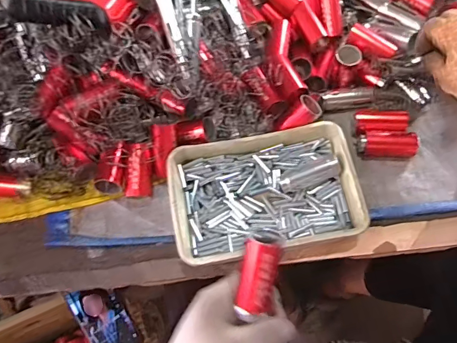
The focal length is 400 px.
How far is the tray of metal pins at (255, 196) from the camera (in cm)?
45.3
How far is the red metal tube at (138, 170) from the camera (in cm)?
46.2
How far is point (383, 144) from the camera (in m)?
0.469
